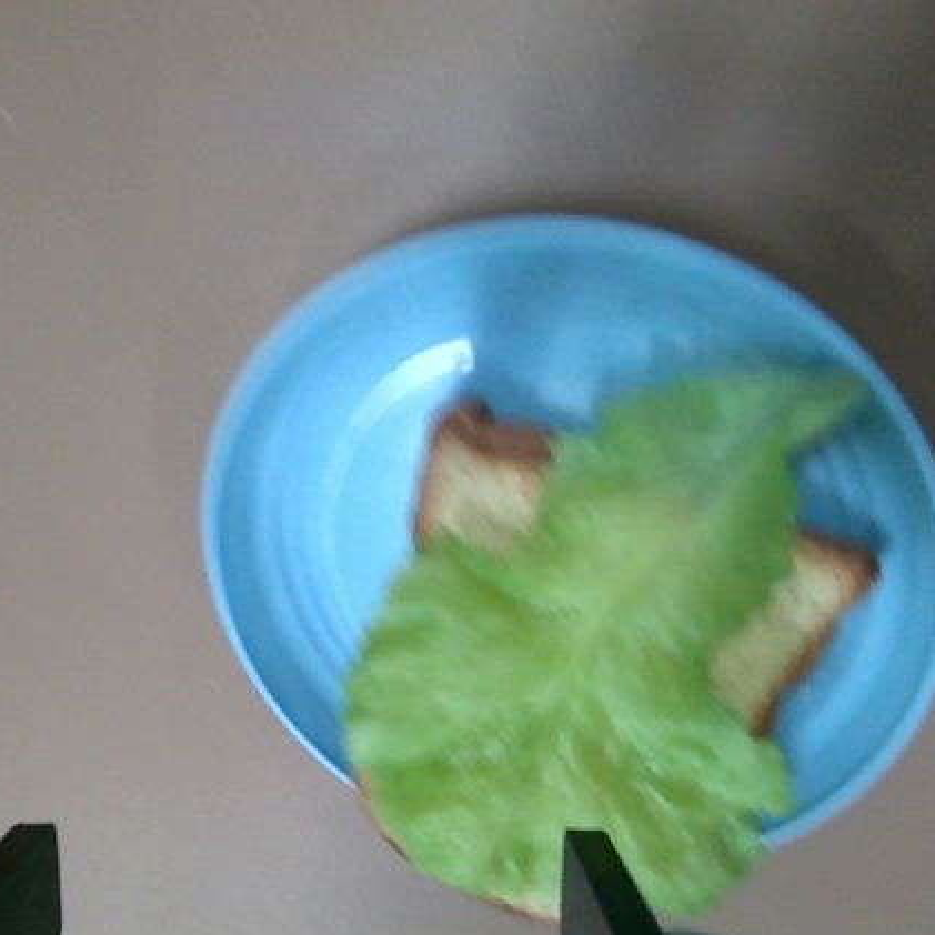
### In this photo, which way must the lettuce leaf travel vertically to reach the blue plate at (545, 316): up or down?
up

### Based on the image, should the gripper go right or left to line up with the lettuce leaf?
right

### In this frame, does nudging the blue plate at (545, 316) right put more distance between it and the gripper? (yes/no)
yes

